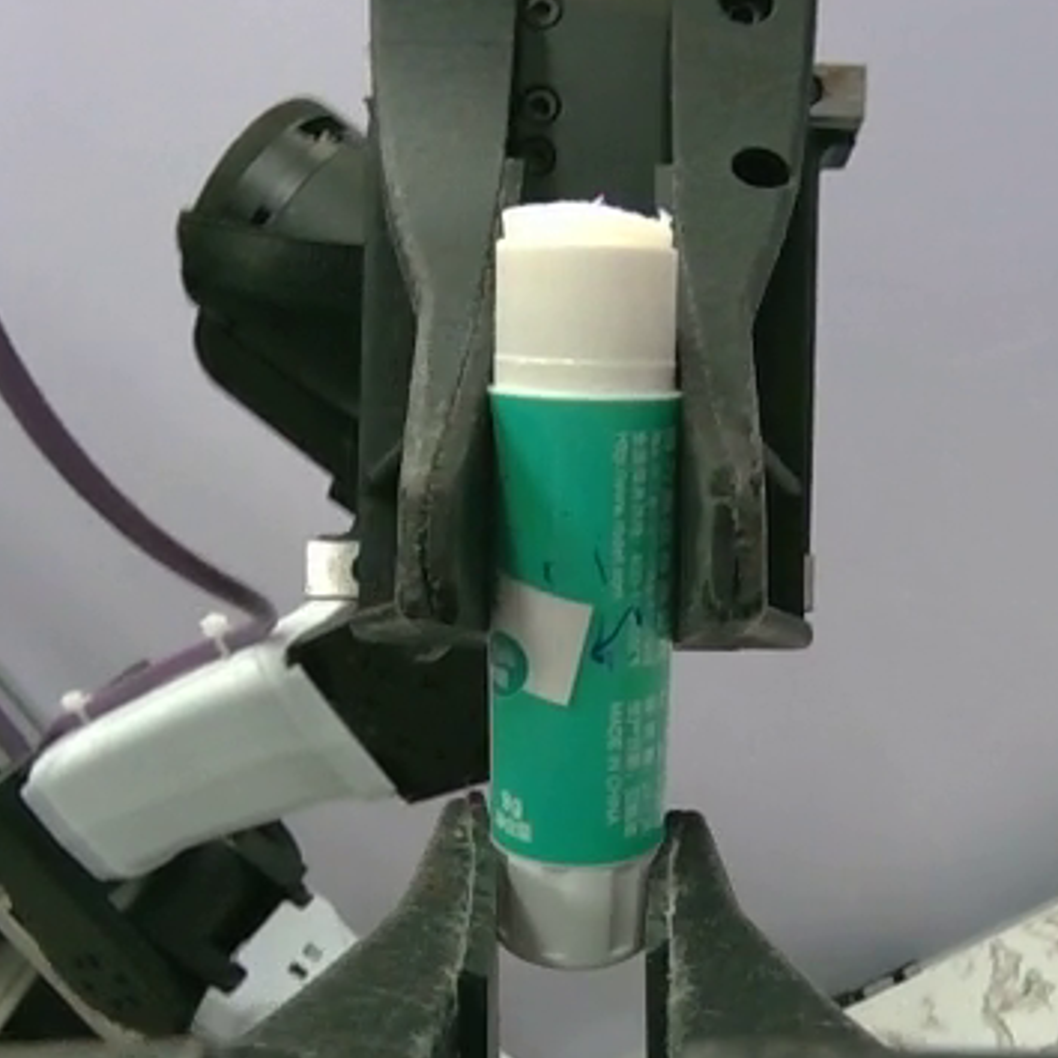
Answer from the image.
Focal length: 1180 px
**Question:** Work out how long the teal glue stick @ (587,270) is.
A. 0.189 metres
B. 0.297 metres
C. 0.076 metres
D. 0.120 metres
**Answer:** C. 0.076 metres

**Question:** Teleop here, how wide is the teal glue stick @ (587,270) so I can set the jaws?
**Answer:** 0.016 metres

